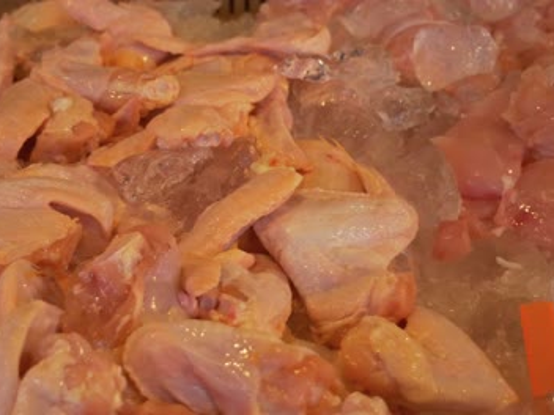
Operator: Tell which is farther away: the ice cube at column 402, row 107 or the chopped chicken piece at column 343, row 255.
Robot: the ice cube
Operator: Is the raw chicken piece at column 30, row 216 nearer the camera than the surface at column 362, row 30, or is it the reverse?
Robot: the raw chicken piece at column 30, row 216
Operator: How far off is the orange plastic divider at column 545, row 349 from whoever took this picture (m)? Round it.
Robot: approx. 0.70 metres
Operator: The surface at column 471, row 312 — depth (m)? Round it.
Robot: approx. 0.76 metres
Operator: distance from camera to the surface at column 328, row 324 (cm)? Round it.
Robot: approx. 73 centimetres
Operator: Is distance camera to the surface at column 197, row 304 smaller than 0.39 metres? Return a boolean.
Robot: false
